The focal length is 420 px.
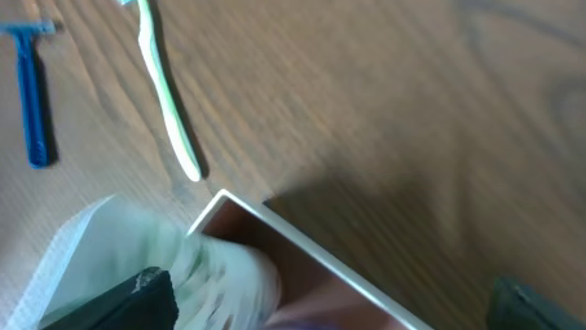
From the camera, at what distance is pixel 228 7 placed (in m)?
0.316

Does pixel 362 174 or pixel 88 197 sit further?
pixel 88 197

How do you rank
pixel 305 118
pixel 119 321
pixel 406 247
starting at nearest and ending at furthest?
pixel 119 321
pixel 406 247
pixel 305 118

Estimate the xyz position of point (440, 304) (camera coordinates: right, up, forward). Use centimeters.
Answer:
(9.5, -8.9, 26.4)

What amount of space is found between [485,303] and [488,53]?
17.0cm

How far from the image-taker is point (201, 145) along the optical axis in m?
0.301

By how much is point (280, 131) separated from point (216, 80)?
0.061 meters

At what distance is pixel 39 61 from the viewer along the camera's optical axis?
1.075 ft

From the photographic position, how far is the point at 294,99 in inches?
11.74

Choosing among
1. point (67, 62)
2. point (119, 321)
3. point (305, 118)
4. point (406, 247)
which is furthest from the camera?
point (67, 62)

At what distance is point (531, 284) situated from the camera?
0.259 m

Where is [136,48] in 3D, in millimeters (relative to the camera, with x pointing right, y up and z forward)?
(-116, 87, 320)

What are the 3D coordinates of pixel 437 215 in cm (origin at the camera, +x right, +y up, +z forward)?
(9.6, -3.3, 27.3)

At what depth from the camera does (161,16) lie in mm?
322

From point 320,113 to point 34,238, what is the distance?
0.712 ft

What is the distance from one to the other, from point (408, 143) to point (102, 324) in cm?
24.1

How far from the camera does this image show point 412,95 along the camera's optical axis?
0.944 feet

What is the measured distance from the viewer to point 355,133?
289mm

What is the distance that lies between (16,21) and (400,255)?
13.27 inches

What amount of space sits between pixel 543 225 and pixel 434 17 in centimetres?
16.3

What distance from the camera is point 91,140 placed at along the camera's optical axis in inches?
12.29

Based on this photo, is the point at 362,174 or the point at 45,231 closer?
the point at 362,174

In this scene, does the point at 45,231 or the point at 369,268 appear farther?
the point at 45,231
